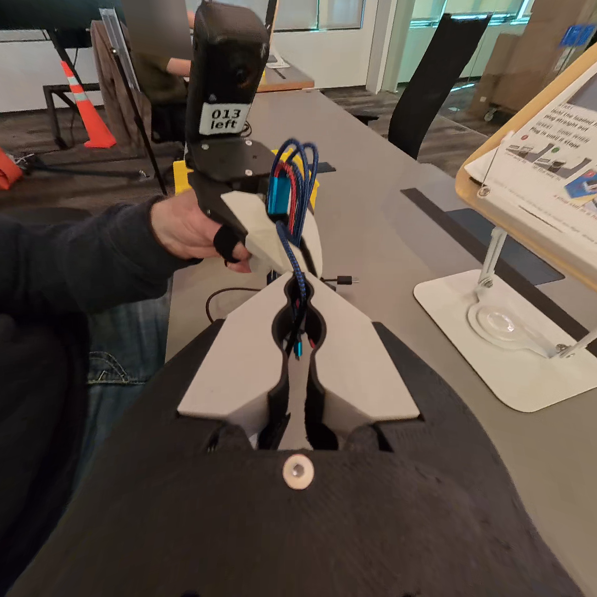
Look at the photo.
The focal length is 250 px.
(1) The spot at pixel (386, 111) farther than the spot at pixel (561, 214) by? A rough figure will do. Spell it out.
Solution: Three hundred thirty-three centimetres
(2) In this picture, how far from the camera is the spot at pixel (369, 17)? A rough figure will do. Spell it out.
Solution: Three hundred eighty-seven centimetres
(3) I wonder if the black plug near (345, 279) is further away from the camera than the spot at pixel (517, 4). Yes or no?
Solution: No
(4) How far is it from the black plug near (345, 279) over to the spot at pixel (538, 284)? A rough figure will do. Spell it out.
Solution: Thirty-five centimetres
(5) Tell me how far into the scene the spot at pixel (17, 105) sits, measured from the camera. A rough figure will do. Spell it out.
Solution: Three hundred forty-seven centimetres
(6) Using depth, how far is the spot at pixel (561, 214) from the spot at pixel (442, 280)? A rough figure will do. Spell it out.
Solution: Twenty-one centimetres
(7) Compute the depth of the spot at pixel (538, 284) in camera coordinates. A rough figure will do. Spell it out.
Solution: Forty-five centimetres
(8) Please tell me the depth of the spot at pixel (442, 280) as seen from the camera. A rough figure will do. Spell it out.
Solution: Forty-five centimetres
